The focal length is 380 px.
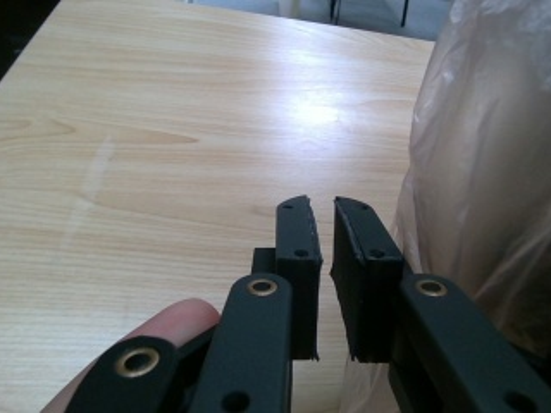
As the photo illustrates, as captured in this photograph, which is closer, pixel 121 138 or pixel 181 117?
pixel 121 138

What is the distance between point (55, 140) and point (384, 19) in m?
2.131

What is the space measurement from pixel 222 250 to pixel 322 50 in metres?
0.232

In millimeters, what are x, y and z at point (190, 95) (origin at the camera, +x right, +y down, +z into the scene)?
(-60, -78, 266)

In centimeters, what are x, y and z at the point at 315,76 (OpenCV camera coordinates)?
(3.4, -10.8, 30.8)

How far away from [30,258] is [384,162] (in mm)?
210

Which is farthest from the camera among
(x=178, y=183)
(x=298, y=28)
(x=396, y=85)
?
(x=298, y=28)

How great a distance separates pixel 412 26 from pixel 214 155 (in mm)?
2137

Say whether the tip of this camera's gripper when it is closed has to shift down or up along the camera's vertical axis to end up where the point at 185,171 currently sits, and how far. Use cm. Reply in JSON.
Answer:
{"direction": "up", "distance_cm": 2.8}

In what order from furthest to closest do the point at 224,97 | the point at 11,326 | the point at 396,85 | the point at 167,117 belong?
the point at 396,85 > the point at 224,97 > the point at 167,117 > the point at 11,326

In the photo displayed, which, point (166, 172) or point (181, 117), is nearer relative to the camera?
point (166, 172)

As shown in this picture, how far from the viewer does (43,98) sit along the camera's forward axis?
0.787 ft

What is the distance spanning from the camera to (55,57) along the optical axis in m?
0.268

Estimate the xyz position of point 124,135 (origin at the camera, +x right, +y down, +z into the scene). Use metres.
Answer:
(-0.092, -0.043, 0.230)

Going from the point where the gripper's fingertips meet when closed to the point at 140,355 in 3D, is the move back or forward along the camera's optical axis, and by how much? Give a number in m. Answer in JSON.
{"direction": "back", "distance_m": 0.054}

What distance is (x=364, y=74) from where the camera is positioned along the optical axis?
1.064ft

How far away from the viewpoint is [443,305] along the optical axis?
6.5cm

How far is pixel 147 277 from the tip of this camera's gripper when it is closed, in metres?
0.099

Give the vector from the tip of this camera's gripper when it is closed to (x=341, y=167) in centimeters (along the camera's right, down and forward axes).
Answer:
(2.9, -3.3, 13.0)

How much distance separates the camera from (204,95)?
10.56 inches

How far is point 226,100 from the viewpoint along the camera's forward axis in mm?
269

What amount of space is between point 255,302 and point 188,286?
11.6 centimetres

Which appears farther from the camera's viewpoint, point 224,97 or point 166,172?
point 224,97

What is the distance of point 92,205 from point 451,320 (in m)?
0.183

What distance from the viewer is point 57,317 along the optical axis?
6.21 inches

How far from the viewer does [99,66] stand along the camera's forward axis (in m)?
0.270

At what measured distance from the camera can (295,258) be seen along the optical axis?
0.257 ft
